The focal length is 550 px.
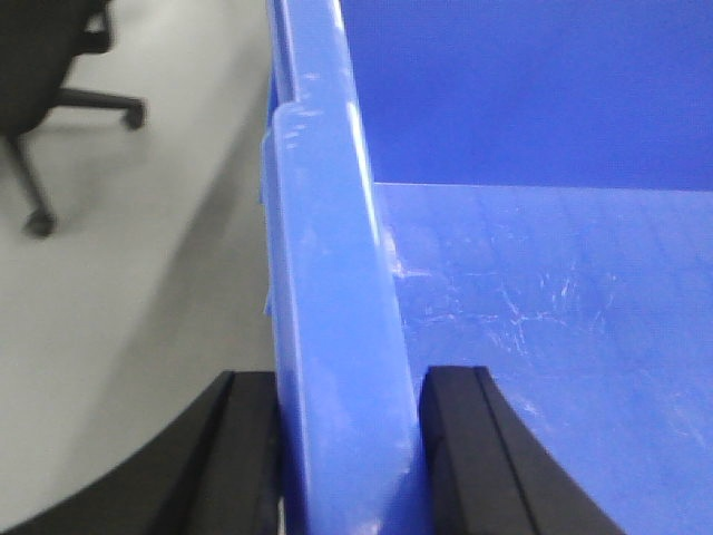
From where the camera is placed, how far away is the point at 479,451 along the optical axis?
0.262ft

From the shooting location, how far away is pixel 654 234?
1.171ft

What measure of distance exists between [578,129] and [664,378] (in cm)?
14.7

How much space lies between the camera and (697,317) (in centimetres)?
33.8

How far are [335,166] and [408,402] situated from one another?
0.162 feet

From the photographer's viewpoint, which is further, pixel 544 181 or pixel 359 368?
pixel 544 181

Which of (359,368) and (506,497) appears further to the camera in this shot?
(359,368)

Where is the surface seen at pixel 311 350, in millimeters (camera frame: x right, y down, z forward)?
(-6, 20, 101)

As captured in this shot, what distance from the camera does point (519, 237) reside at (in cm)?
33.3

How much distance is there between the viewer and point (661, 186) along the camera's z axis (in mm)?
371

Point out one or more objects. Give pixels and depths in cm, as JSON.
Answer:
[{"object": "blue bin", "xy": [334, 290], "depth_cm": 11.0}]

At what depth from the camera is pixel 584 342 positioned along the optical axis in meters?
0.311

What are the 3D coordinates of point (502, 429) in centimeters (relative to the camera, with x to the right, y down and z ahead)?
(2.4, 2.9, 8.5)

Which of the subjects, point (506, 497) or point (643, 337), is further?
point (643, 337)

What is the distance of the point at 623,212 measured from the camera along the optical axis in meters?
0.357

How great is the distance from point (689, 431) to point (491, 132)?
0.646 ft

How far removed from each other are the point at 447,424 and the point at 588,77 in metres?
0.242

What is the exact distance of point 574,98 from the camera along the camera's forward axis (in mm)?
288
